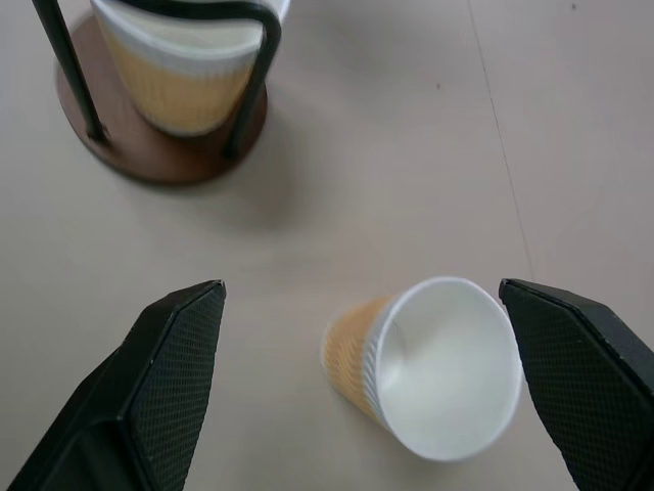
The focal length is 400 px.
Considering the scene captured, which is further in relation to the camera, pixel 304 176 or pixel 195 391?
pixel 304 176

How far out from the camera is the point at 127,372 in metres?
0.062

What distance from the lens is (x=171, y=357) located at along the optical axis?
0.069 meters

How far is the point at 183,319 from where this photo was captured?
2.98 inches

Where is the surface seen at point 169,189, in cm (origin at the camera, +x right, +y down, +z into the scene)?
(-8.1, -3.0, 21.4)

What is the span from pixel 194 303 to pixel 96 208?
0.151 metres

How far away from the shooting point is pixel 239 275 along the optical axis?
0.718 feet

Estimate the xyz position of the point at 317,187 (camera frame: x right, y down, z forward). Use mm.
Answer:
(-3, -35, 245)

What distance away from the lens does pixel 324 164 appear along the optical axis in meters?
0.249

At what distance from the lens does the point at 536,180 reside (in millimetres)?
316

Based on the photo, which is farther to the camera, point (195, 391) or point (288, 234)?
point (288, 234)

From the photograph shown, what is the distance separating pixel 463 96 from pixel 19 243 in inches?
11.62

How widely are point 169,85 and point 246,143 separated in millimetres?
69

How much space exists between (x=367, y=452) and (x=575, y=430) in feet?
0.576

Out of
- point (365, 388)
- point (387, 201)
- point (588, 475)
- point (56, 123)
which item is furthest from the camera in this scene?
point (387, 201)

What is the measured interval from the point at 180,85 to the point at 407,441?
0.558ft

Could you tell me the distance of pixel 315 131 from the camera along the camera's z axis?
0.250 metres

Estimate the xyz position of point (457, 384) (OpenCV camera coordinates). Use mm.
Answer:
(65, 66, 192)

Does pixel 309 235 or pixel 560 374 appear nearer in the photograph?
pixel 560 374

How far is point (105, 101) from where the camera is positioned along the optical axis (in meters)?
0.206

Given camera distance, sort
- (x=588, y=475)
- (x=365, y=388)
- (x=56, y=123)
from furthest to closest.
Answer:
(x=56, y=123)
(x=365, y=388)
(x=588, y=475)

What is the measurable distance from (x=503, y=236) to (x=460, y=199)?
0.145 feet

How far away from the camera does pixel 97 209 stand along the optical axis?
201 mm
